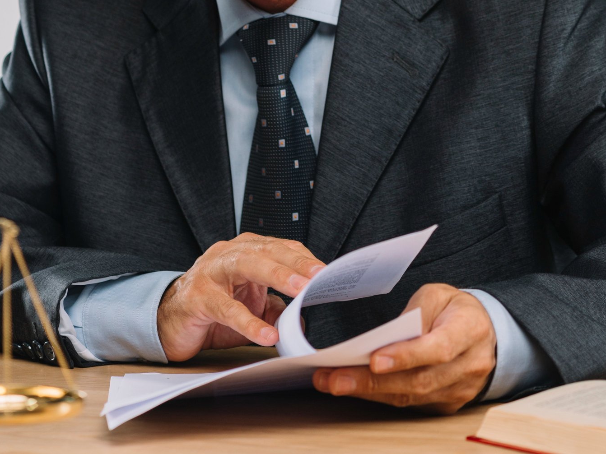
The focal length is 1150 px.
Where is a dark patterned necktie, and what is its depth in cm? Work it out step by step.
Location: (279, 133)
Edges: (277, 17), (279, 237)
Apparent size = √((279 − 277)² + (237 − 17)²) = 220 px
True size ≈ 22.2 cm
Depth = focal length × true size / apparent size = 1150 × 22.2 / 220 = 116.0 cm
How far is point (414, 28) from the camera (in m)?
1.148
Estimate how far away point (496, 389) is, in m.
0.823
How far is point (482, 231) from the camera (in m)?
1.139
